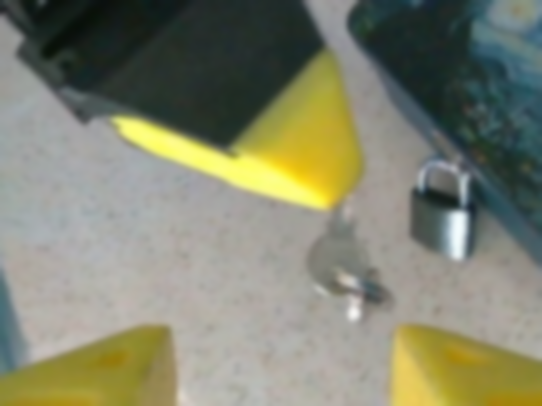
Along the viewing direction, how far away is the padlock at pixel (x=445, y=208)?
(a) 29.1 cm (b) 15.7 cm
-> (a)
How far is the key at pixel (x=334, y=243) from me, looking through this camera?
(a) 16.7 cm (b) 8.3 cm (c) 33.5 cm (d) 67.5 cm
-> (a)
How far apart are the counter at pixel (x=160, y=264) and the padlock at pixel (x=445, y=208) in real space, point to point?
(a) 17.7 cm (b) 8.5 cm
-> (a)
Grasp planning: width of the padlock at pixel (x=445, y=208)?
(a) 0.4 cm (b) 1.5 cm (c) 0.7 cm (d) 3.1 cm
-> (d)
